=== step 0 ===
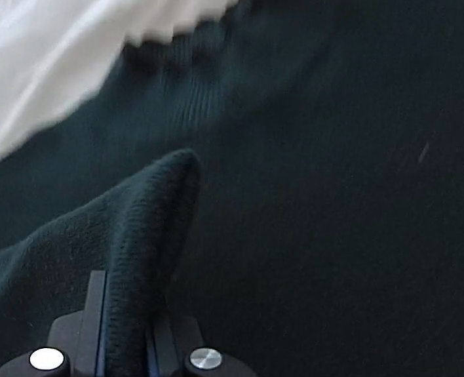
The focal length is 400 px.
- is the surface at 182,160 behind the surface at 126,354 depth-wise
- yes
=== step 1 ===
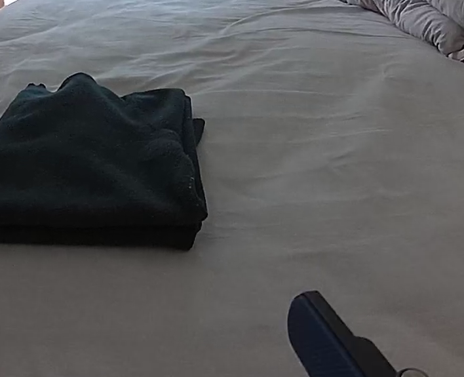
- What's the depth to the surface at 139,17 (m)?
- around 0.953 metres
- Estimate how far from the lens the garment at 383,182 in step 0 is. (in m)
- around 0.151 metres
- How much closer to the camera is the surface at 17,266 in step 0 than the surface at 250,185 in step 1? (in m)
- 0.237 metres
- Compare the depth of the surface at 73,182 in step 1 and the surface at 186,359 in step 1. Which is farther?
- the surface at 73,182 in step 1
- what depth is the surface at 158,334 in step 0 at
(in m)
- around 0.096 metres
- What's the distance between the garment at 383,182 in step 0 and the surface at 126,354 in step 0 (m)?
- around 0.112 metres
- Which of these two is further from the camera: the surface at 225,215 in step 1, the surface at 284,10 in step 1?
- the surface at 284,10 in step 1
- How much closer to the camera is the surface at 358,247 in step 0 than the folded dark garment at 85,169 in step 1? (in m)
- 0.243 metres
